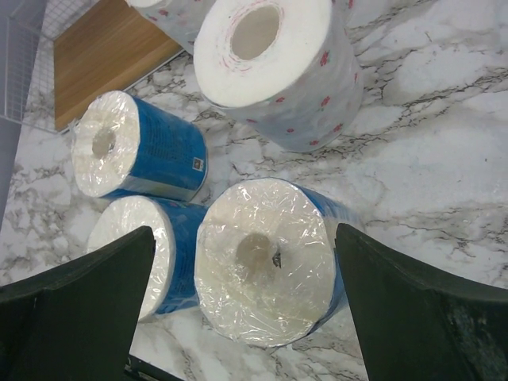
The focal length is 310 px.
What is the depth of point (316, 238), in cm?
18.5
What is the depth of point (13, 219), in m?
0.580
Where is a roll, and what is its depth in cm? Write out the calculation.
Position in the image: (268, 278)
Edges: (256, 344), (290, 183)
Size in pixels = sqrt((290 - 256)**2 + (344 - 183)**2) = 165 px
Real size ~ 10.5 cm
Depth = focal length * real size / size in pixels = 310 * 10.5 / 165 = 19.7 cm
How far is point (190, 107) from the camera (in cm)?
39.7
